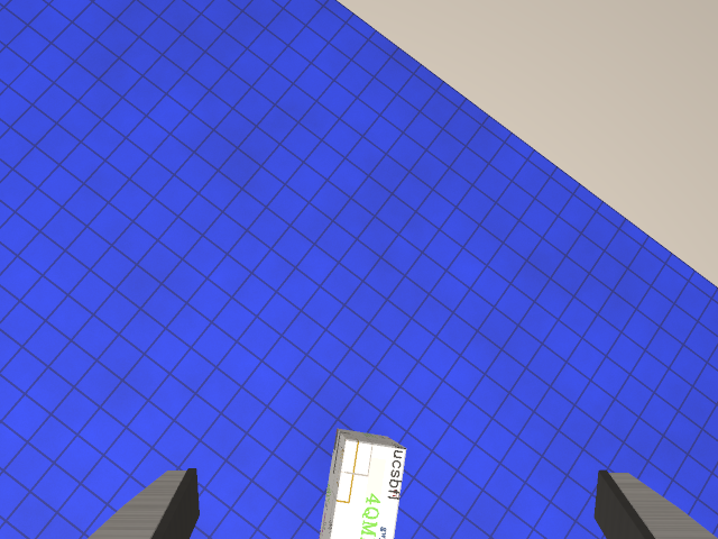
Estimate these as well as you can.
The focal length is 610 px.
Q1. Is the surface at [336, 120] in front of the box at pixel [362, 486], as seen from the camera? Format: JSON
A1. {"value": false}

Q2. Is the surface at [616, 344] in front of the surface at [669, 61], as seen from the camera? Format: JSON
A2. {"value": true}

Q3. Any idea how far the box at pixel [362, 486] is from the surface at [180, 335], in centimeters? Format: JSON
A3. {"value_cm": 14.4}

